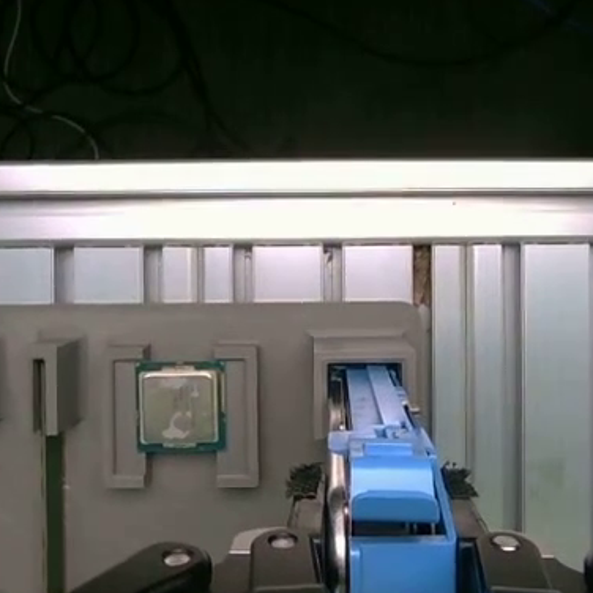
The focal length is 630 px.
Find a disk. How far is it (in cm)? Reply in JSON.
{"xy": [374, 402], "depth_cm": 18.8}
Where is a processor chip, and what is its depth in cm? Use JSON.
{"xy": [180, 409], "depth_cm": 25.7}
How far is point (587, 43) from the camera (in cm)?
110.7
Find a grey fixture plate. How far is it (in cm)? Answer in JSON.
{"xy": [281, 331], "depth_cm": 26.9}
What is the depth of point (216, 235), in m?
0.278
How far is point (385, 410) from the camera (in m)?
0.180
